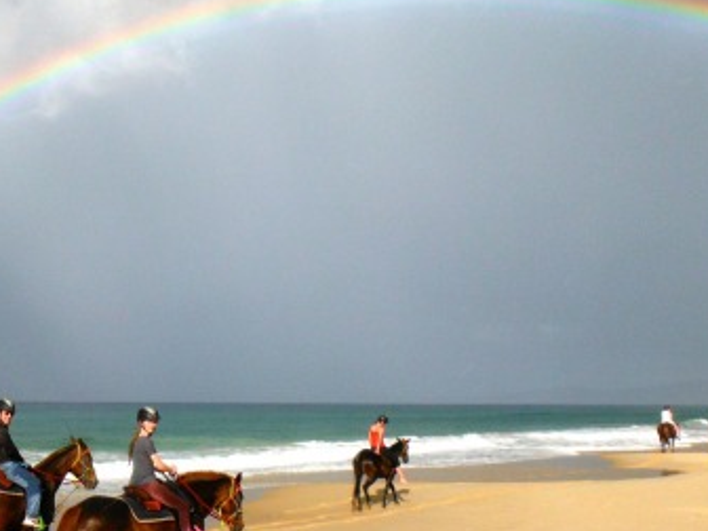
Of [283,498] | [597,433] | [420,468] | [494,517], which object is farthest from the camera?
[597,433]

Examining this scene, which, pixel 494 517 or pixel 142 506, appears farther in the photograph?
pixel 494 517

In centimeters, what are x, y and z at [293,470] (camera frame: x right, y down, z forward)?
(-252, 861, 3395)

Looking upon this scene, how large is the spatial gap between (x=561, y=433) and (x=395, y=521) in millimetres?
65207

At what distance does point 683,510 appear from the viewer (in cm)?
1705

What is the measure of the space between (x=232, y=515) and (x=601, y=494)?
13.8 meters

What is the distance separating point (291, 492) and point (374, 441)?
5.15 metres

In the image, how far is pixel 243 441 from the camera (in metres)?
66.0

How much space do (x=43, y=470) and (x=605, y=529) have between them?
9701 mm

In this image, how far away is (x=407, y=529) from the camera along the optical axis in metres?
16.1

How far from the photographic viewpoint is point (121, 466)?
32.9 m

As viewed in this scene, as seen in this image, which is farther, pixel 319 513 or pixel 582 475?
pixel 582 475

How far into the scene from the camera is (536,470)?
33531 mm

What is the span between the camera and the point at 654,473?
103ft

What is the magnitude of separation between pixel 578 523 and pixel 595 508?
2.08 metres

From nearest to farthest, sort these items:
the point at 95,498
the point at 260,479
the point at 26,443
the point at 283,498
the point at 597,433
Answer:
1. the point at 95,498
2. the point at 283,498
3. the point at 260,479
4. the point at 26,443
5. the point at 597,433

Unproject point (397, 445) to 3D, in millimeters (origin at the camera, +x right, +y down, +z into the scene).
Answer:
(1066, 4630, 21168)

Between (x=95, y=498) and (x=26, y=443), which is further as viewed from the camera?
(x=26, y=443)

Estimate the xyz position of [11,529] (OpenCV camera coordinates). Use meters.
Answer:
(-4.47, 3.47, 10.15)

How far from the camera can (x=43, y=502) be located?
1057cm

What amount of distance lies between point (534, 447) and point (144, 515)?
47839mm

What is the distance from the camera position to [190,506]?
8925mm

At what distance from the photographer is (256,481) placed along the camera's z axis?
28791 mm
